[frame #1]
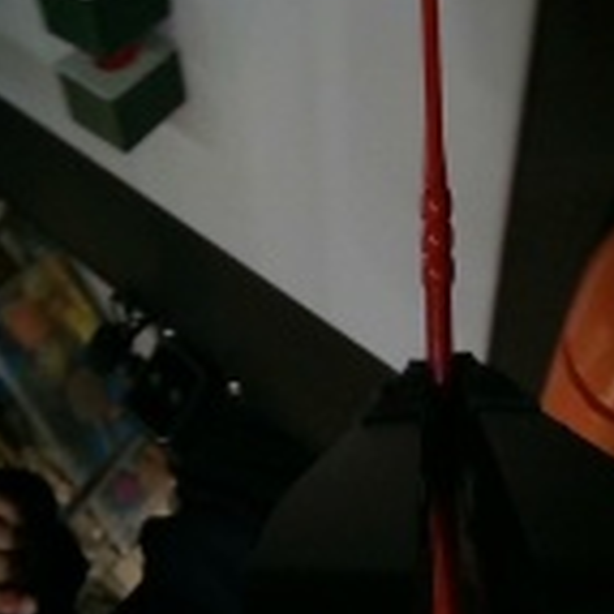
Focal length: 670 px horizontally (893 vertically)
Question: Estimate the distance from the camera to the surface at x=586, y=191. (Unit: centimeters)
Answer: 19.4

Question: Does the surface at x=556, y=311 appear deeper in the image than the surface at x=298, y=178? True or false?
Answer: false

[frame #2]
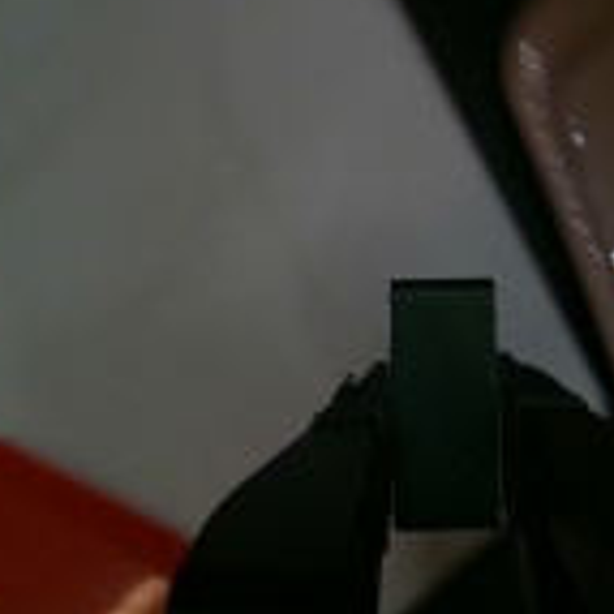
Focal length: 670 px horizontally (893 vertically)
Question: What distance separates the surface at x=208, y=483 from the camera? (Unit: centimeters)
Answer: 20.3

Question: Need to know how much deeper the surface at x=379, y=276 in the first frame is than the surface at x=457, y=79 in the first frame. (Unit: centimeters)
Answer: 7.2

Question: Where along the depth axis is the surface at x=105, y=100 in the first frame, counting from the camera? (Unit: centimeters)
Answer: 27.4

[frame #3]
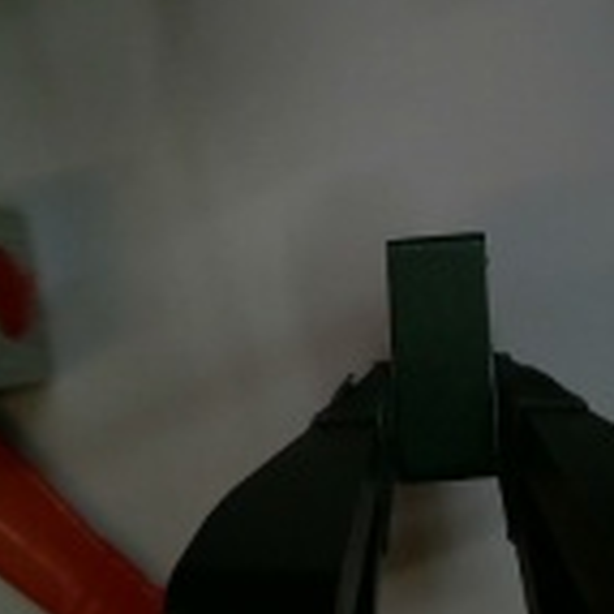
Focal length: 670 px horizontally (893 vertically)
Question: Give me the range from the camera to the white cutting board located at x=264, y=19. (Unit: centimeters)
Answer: 19.6

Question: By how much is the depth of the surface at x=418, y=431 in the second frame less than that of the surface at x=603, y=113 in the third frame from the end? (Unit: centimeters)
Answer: 5.6

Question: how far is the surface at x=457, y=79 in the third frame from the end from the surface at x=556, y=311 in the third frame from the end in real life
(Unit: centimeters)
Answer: 7.0

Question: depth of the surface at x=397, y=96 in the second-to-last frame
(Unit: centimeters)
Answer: 19.6

